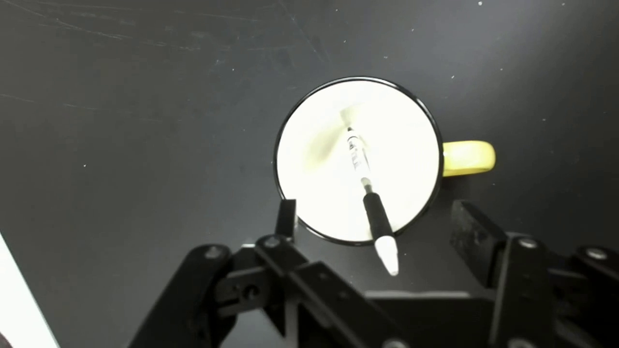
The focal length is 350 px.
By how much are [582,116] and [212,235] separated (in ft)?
0.987

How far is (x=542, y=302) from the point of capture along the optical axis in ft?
0.280

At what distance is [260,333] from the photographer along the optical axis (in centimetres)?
29.7

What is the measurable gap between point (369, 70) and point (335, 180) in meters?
0.119

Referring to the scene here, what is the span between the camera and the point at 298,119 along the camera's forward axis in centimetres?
21.2

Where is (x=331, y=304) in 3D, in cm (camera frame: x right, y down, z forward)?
(0.5, 3.0, 8.4)

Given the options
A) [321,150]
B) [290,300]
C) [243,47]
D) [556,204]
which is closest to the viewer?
[290,300]

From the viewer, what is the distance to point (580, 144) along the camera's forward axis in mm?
247

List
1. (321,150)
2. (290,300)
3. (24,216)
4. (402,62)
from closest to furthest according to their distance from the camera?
(290,300), (321,150), (402,62), (24,216)

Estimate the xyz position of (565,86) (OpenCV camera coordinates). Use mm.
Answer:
(180, -63, 252)

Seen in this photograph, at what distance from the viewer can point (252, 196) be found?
30.9 centimetres

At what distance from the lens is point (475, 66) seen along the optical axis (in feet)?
0.882

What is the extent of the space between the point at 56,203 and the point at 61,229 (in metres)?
0.028

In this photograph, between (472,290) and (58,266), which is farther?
(58,266)

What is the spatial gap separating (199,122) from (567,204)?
0.986 ft

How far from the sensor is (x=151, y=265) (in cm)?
33.1

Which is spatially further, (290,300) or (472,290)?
(472,290)

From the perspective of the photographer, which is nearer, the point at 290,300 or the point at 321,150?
the point at 290,300

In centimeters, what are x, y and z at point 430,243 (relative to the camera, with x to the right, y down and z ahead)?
(9.0, 5.1, 26.8)

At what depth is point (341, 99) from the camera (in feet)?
0.687

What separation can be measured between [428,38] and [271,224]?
19.7cm

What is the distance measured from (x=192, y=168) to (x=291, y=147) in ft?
0.492

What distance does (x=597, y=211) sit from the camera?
0.242 metres
